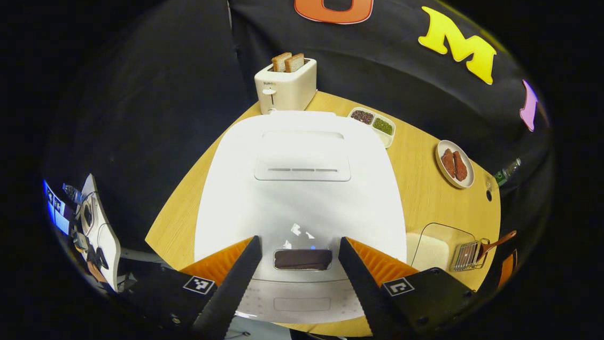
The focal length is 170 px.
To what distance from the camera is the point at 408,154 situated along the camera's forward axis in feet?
1.38

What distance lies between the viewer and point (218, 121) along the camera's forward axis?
0.67m

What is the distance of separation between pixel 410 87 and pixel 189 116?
0.84m

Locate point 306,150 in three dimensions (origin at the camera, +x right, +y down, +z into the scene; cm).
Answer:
(0.5, -2.6, 19.5)

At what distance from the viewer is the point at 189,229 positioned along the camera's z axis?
281mm

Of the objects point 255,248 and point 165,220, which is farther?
point 165,220

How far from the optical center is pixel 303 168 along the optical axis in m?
0.18

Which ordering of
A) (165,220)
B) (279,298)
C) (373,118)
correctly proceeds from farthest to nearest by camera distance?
(373,118), (165,220), (279,298)

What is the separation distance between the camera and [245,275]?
98mm

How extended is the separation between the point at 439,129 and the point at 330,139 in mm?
637

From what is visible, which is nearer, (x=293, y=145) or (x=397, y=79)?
(x=293, y=145)

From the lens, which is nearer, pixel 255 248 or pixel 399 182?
pixel 255 248

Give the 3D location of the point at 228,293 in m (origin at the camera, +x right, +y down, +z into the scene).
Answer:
(-0.042, 0.077, 0.064)

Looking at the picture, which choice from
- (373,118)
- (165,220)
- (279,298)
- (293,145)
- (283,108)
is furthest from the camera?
(373,118)

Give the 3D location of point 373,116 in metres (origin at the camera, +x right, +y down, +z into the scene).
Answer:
(0.231, -0.199, 0.498)

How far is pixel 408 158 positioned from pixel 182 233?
1.975ft

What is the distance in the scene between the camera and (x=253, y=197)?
6.35 inches

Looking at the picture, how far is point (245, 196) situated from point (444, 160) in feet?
1.82

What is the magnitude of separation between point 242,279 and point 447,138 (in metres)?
0.84

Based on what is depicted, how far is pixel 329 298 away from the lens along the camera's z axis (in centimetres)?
10.9

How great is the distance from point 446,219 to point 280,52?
83.8 centimetres

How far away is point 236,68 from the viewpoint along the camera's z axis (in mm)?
551

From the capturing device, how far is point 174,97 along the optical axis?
0.43 m
